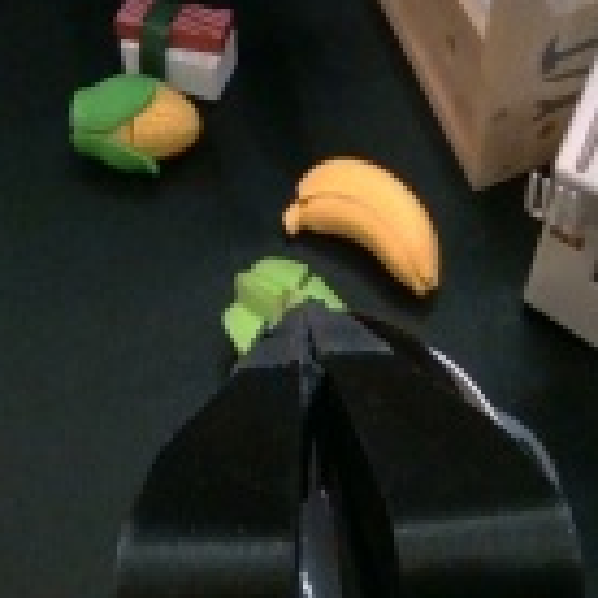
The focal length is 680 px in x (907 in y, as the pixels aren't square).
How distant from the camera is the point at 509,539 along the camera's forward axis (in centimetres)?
7.4

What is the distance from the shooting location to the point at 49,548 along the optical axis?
30.7cm

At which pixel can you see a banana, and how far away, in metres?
(374, 223), 0.363 metres

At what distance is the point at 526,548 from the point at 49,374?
316mm

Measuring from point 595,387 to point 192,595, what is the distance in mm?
302

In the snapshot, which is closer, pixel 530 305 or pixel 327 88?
pixel 530 305

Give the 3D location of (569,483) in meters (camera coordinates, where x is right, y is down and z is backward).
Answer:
(0.121, 0.062, -0.311)

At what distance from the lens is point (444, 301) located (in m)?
0.359

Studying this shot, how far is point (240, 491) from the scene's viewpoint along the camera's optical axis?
3.21 inches

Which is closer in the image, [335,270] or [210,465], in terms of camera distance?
[210,465]

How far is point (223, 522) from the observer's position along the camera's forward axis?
77 mm

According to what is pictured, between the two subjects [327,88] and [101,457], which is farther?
[327,88]

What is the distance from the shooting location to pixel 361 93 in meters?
0.439

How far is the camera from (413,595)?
7.3cm

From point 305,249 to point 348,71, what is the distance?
12.0 cm

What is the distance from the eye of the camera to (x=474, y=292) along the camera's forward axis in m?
0.361

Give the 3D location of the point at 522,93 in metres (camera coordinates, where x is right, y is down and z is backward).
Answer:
(0.117, -0.081, -0.356)

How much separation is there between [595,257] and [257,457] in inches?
10.69

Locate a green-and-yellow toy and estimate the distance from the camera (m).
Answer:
(136, 119), 0.391 m

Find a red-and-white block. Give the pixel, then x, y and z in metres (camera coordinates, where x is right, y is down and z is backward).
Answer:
[171, 41], at (-0.082, -0.123, -0.426)
